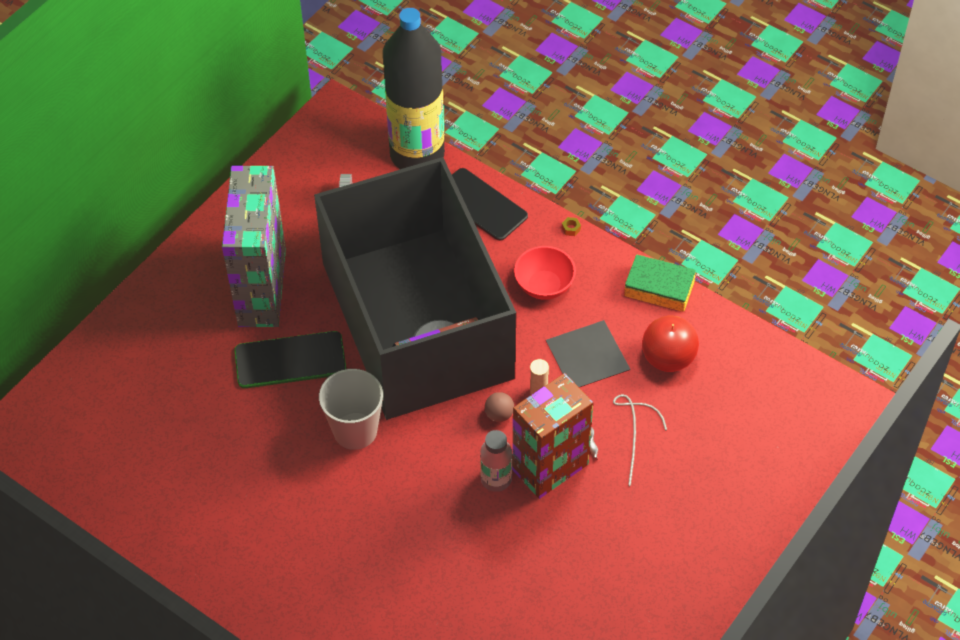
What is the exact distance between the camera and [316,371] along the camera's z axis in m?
2.746

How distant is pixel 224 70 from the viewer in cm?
291.4

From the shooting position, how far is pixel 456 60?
13.458 ft

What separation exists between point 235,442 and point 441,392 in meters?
0.304

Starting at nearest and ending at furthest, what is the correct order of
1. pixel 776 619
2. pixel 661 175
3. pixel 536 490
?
pixel 776 619 < pixel 536 490 < pixel 661 175

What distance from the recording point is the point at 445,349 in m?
2.615

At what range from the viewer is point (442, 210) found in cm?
285.9

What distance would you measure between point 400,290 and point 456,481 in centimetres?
34.2

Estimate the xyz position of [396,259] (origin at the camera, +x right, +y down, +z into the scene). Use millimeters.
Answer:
(-128, -93, 2868)

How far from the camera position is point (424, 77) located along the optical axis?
9.152 feet

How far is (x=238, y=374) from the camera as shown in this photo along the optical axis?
9.003 feet

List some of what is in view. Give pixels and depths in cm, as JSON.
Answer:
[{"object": "ball", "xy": [499, 407], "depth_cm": 267.2}, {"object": "bottle", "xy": [413, 93], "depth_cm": 281.2}]

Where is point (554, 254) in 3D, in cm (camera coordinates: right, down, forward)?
(11.3, -9.9, 284.2)

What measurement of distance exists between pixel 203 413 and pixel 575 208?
1346 mm

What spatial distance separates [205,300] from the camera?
2831 millimetres

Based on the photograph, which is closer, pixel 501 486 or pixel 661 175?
pixel 501 486

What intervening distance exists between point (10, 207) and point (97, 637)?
1.999ft

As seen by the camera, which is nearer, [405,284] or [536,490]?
[536,490]
